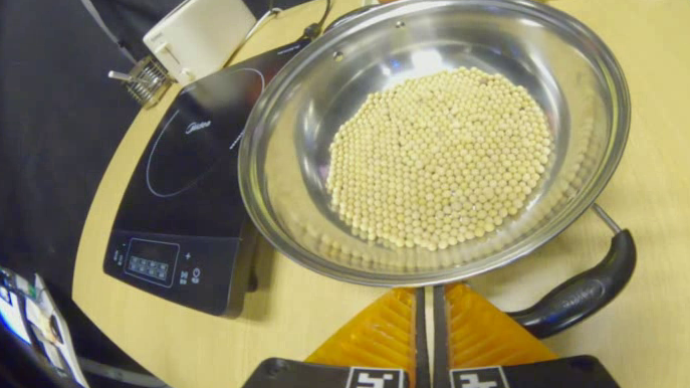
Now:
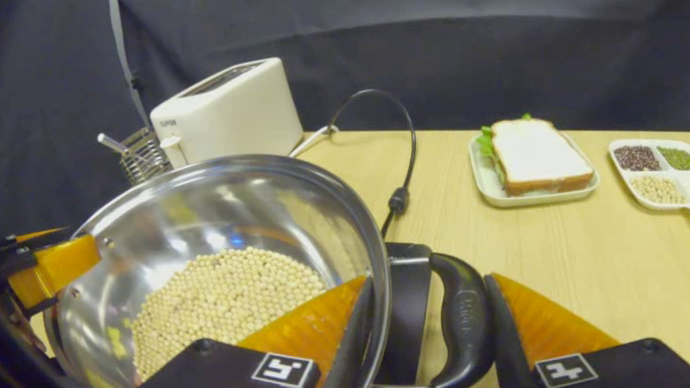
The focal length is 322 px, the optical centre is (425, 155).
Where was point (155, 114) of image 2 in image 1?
[145, 38]
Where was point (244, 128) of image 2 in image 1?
[212, 28]
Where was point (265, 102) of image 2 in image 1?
[222, 5]
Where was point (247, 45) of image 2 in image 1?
out of view
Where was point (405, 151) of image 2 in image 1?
[323, 5]
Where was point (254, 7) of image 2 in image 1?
out of view
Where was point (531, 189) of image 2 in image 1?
out of view
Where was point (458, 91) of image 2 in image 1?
out of view
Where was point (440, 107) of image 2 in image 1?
out of view
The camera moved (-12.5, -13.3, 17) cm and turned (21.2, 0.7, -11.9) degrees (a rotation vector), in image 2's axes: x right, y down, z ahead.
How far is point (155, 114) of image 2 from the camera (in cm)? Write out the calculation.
Same point in image 1: (145, 38)
Lens distortion: too large to triangulate
Depth ≈ 27.7 cm
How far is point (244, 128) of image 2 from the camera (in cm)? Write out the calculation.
Same point in image 1: (212, 28)
Lens distortion: too large to triangulate
Depth ≈ 35.8 cm
